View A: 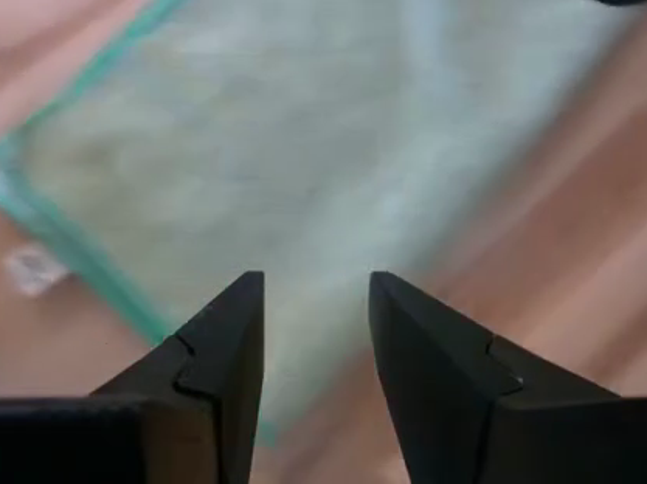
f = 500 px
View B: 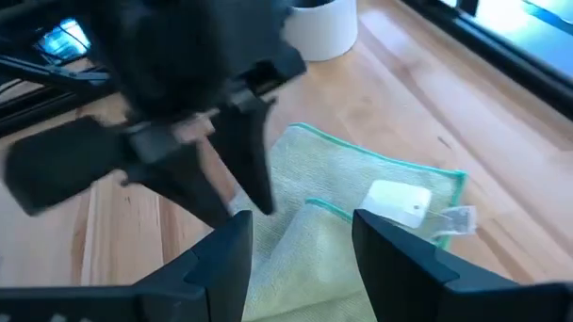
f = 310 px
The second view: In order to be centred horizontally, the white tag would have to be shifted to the left.
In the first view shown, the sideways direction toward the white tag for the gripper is left.
